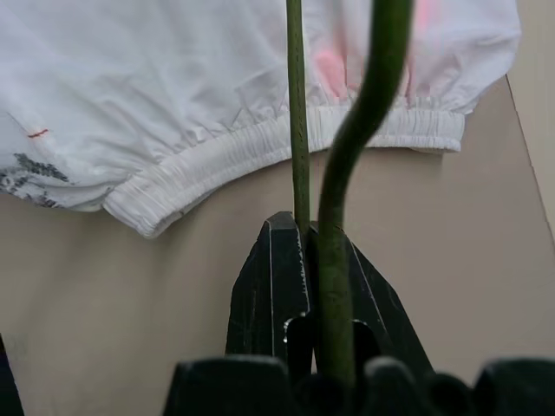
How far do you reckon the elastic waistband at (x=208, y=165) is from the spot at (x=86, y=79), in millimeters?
71 millimeters

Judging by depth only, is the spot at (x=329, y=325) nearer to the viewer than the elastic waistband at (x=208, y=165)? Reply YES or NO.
YES

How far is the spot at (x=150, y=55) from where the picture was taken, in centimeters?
17.7 centimeters

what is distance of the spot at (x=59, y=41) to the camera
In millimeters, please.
163 millimeters

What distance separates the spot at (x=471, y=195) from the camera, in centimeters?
25.8 centimeters

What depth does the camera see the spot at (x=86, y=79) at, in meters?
0.163 meters

